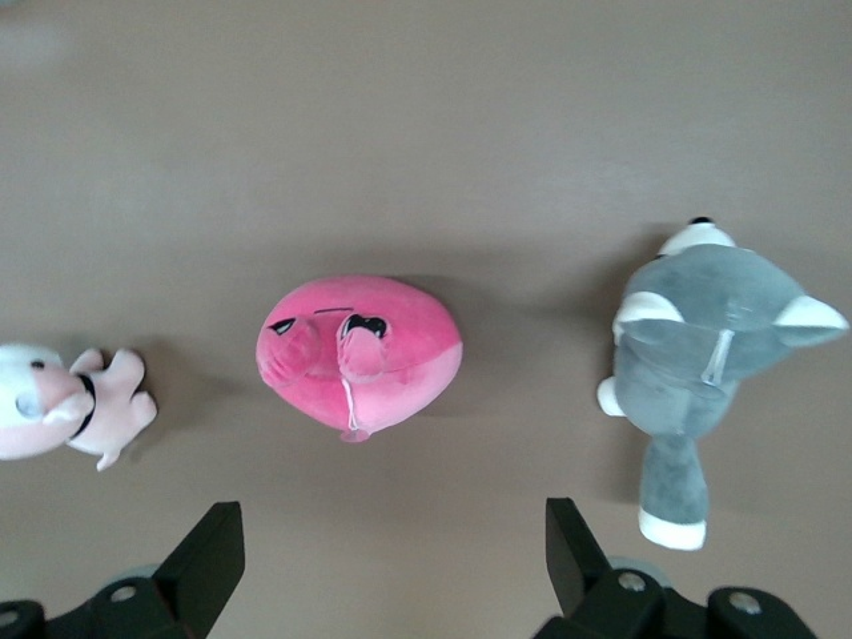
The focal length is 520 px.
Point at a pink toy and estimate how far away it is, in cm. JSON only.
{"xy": [360, 349], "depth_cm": 36.5}
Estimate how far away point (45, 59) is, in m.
0.570
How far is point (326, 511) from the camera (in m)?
0.619
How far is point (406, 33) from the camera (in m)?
0.495
